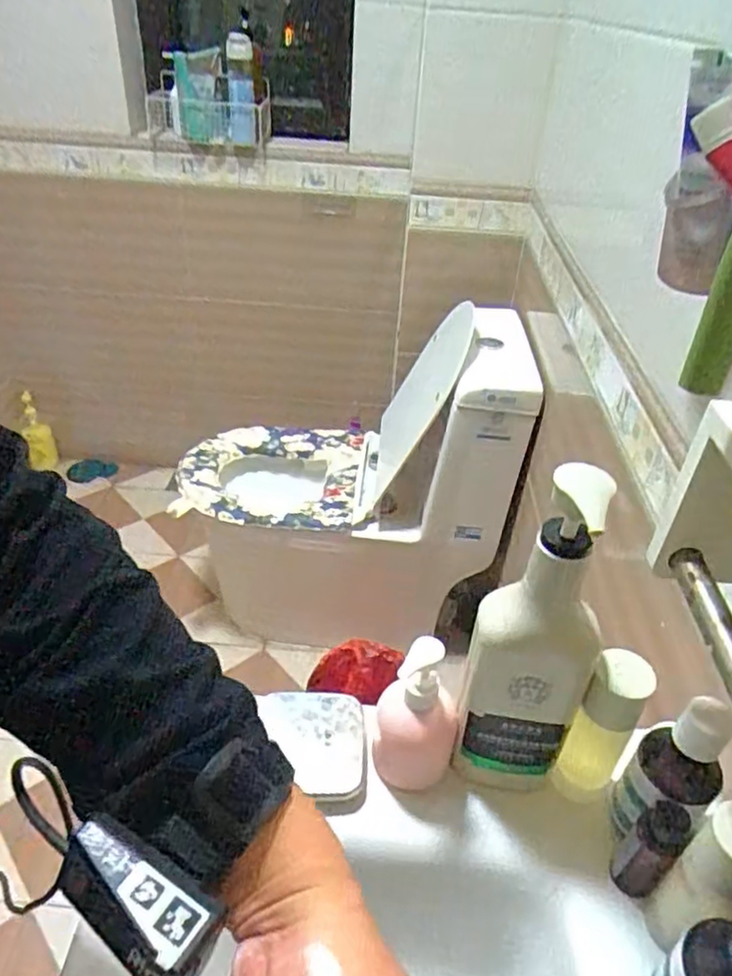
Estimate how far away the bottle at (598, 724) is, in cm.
50.4
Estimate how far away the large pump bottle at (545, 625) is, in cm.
47.5
